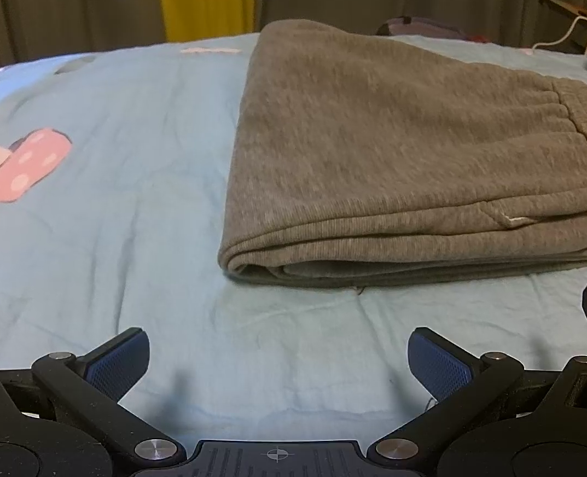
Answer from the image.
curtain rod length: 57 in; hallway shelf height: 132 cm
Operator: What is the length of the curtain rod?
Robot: 57 in
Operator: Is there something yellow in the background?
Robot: Yes, there is something yellow at the top of the view.
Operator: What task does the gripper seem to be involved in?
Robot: It seems to be folding or handling a piece of cloth.
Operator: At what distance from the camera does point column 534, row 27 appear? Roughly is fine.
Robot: ~1163 mm
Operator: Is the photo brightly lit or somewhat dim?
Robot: Somewhat dim
